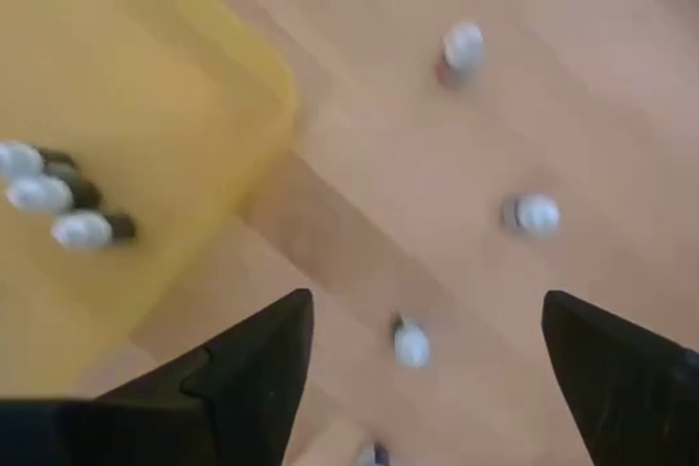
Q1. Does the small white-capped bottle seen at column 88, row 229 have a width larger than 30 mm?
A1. No

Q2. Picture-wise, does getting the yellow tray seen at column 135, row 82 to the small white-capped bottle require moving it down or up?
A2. Down

